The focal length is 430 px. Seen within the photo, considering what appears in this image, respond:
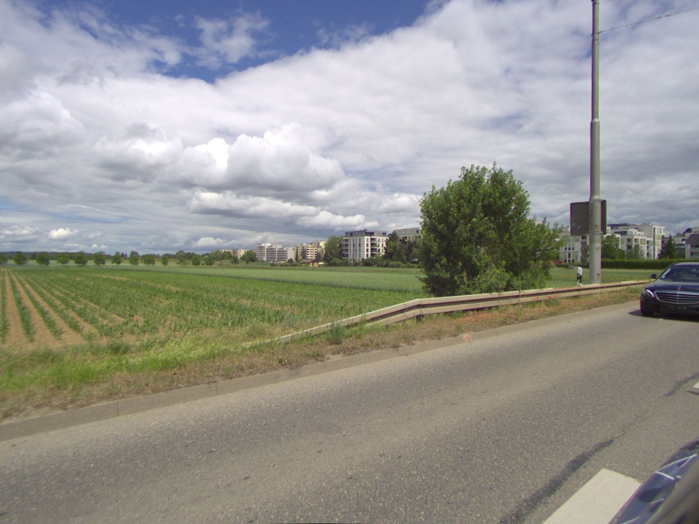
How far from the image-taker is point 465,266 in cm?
1060

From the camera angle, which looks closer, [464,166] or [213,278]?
[464,166]

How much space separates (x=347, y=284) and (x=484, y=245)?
30336mm

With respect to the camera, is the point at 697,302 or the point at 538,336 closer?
the point at 538,336

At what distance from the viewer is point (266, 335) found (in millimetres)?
14008

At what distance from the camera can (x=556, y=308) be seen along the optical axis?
11.1m

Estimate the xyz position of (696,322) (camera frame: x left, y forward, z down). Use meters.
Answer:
(-8.25, 10.95, 1.39)

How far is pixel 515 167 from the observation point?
10.6 meters

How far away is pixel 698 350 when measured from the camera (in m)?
7.66

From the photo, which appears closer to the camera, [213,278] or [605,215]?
[605,215]

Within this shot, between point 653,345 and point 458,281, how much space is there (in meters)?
3.81

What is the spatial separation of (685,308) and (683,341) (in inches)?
154

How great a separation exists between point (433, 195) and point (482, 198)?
1206 millimetres

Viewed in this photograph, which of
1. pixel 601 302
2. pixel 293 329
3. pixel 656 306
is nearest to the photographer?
pixel 656 306

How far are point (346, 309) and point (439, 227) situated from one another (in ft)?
41.8

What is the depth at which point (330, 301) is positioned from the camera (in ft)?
88.8

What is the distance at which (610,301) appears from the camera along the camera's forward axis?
1352cm

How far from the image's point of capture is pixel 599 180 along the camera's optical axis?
16.3 meters

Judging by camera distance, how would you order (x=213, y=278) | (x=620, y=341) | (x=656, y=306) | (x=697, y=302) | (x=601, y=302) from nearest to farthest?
(x=620, y=341)
(x=697, y=302)
(x=656, y=306)
(x=601, y=302)
(x=213, y=278)

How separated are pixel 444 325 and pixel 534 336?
73.2 inches

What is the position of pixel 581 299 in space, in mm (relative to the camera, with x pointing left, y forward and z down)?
(-6805, 13254, 1061)

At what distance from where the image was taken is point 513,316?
31.8 feet

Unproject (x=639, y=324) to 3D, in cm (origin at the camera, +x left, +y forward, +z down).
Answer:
(-669, 1053, 139)
